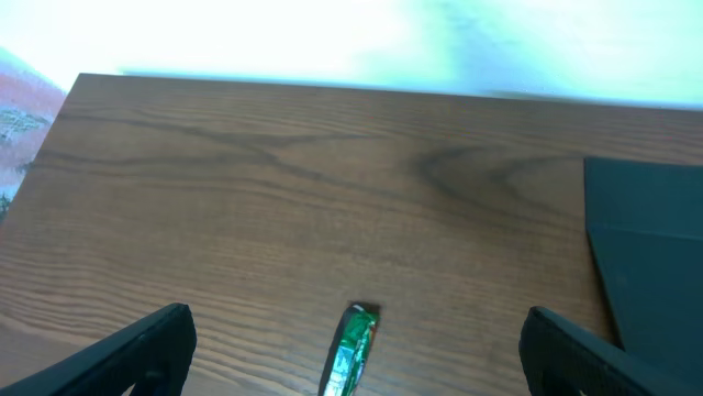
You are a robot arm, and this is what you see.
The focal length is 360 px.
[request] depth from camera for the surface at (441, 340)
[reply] approx. 0.336 metres
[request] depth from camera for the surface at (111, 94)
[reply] approx. 0.511 metres
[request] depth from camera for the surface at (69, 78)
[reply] approx. 0.591 metres
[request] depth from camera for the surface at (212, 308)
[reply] approx. 0.378 metres
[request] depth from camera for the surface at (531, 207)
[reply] approx. 0.367 metres
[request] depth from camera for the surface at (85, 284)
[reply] approx. 0.409 metres
